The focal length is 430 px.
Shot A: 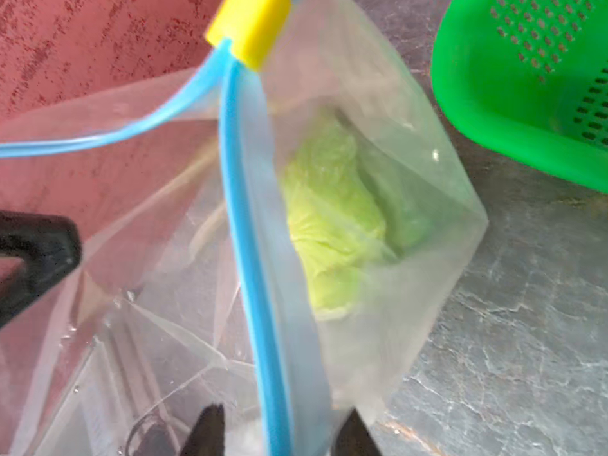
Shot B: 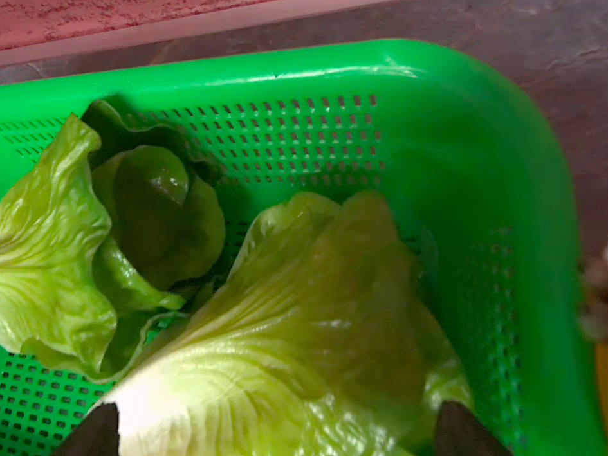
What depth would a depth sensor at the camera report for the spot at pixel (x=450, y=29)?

Somewhere near 28.5 cm.

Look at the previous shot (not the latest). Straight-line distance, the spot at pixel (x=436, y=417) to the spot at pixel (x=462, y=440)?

Best guess: 1.9 cm.

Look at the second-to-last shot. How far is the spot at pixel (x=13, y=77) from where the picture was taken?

Close to 42.4 cm.

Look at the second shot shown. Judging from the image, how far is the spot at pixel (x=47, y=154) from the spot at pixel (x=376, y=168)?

~17.2 cm

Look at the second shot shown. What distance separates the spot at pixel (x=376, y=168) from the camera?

Depth: 23.8 cm.

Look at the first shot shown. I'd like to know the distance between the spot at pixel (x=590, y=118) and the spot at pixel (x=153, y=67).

That's roughly 44.3 cm.

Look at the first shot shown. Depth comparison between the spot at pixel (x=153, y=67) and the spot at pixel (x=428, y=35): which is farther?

It would be the spot at pixel (x=153, y=67).

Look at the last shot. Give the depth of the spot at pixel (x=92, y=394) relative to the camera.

Roughly 27.4 cm from the viewpoint.

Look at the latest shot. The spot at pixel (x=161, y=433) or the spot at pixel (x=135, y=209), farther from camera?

The spot at pixel (x=135, y=209) is the more distant one.

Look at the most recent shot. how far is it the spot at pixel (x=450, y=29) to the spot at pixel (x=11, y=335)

My estimate is 31.1 cm.

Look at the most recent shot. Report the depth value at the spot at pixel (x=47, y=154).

It's roughly 20.7 cm from the lens.

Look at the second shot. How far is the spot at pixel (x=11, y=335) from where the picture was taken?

That's 22.0 cm.

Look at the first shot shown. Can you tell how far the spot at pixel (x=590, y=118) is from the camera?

It's 27.8 cm away.

